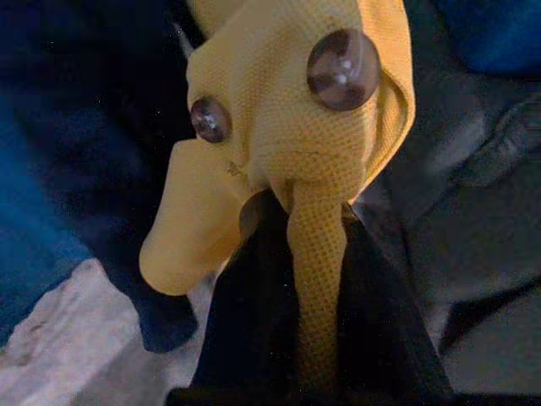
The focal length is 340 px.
### Check whether the distance from the camera to pixel x=84, y=340 is below 150 cm.
yes

### Which is the more distant of pixel x=373, y=224 and pixel x=247, y=139?
pixel x=373, y=224

### If I'm looking through this camera, how far away is pixel x=305, y=31?
6.1 cm

